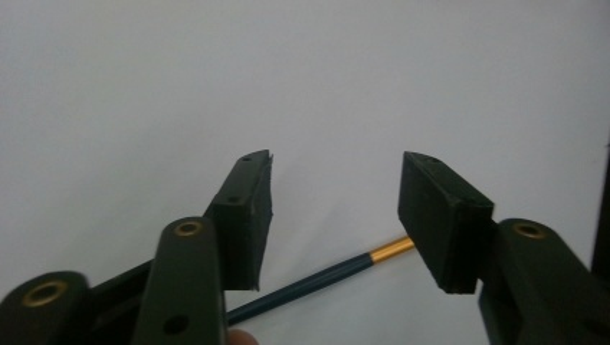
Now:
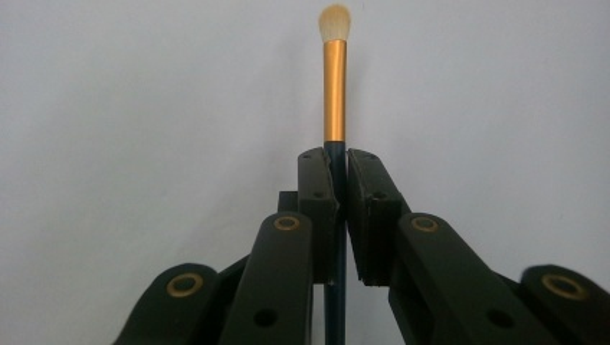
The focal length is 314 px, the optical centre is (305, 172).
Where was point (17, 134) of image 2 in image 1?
[115, 144]
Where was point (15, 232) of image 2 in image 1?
[100, 210]
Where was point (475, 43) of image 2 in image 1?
[450, 122]
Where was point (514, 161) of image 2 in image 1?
hidden
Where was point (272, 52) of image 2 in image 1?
[300, 111]
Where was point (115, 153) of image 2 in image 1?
[179, 165]
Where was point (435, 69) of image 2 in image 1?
[418, 137]
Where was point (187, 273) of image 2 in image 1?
on the gripper
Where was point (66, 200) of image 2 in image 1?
[139, 193]
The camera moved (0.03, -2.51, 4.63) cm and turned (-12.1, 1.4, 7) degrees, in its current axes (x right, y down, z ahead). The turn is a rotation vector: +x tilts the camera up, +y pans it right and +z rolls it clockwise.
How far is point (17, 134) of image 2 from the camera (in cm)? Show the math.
In image 1: (115, 144)
Lens distortion: small
Corrected for the turn = (115, 144) rotated by (12.1, -1.4, -7) degrees = (91, 100)
Disparity in x = 91 - 17 = 74 px
Pixels from centre = 91 - 305 = -214 px
Depth = (focal length * move right - pixels from centre * move ahead) / disparity = (314 * 0.03 - (-214) * 4.63) / 74 = (9.42 - (-990.82)) / 74 = 1000.24 / 74 = 13.5 cm
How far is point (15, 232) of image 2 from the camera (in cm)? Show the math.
In image 1: (100, 210)
Lens distortion: small
Corrected for the turn = (100, 210) rotated by (12.1, -1.4, -7) degrees = (94, 169)
Disparity in x = 94 - 15 = 79 px
Pixels from centre = 94 - 305 = -211 px
Depth = (focal length * move right - pixels from centre * move ahead) / disparity = (314 * 0.03 - (-211) * 4.63) / 79 = (9.42 - (-976.93)) / 79 = 986.35 / 79 = 12.5 cm
